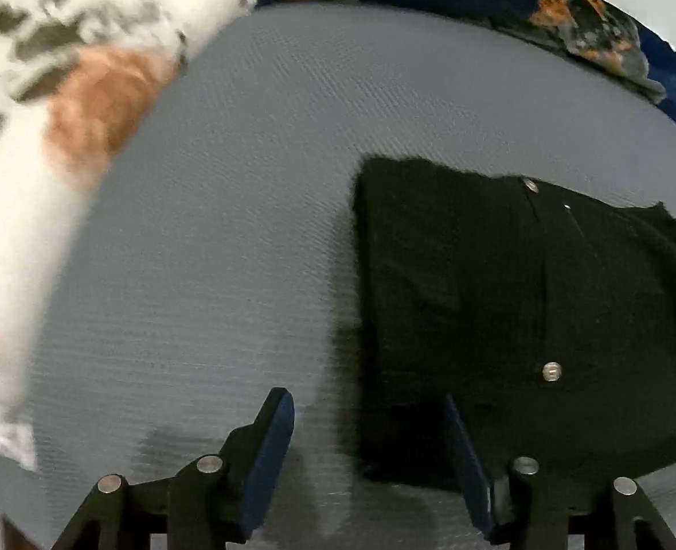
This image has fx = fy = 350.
What's the 3D distance the spot at (81, 204) to the spot at (335, 403)? A rough figure will do. Roughly 248 mm.
Distance from camera: which is greater, the spot at (157, 298) or the spot at (590, 185)? The spot at (590, 185).
Depth of the spot at (81, 204) from the viewer? A rough figure will do. Roughly 227 mm.
Distance from camera to the spot at (510, 273): does it exceed 400 mm? No.
I need to know which is nearer the camera, the spot at (244, 211) or the spot at (335, 403). The spot at (335, 403).
Estimate how far from the lens the spot at (184, 332) is. A rough figure will do. Roughly 195 mm.
